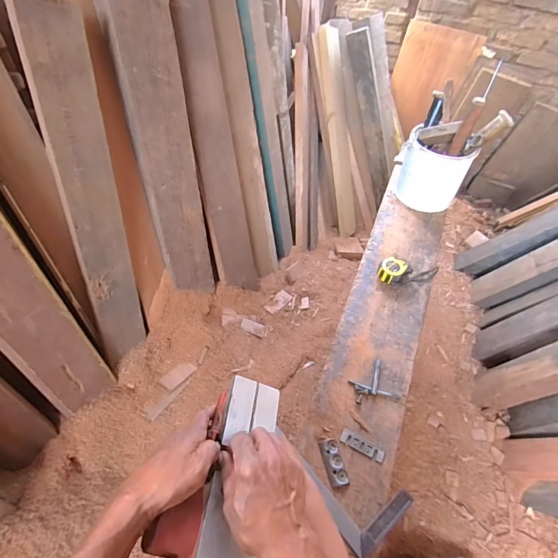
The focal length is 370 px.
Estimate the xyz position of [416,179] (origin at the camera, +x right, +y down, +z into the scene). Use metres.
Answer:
(0.386, -0.281, 1.038)

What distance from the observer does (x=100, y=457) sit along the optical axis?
81.7cm

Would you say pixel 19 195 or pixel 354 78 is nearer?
pixel 19 195

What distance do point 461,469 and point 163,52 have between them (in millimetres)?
1431

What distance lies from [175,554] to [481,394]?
4.009ft

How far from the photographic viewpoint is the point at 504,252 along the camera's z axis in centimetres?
143.7

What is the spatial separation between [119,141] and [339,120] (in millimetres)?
974

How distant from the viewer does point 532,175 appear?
185.4 cm

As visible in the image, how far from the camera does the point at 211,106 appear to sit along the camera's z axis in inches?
35.84

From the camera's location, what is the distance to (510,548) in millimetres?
1061

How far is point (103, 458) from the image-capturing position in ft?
2.685

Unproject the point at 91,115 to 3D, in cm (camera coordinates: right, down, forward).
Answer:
(-36.2, -31.7, 71.4)

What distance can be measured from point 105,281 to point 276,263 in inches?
24.21

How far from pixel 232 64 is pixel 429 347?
1.197 metres

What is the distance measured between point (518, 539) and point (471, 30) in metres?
1.872

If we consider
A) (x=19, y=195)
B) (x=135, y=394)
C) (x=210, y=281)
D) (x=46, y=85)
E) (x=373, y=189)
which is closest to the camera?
(x=46, y=85)

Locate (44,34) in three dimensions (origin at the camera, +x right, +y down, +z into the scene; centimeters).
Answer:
(-38.9, -40.6, 61.1)

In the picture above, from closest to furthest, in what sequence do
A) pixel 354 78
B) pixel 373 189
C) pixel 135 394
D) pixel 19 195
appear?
1. pixel 19 195
2. pixel 135 394
3. pixel 354 78
4. pixel 373 189

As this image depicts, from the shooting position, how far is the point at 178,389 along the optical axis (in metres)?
0.953

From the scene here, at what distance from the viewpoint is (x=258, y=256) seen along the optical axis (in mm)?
1256

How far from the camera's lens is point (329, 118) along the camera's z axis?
1491 mm

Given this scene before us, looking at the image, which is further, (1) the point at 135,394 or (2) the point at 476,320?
(2) the point at 476,320

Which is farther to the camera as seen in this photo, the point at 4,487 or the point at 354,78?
the point at 354,78
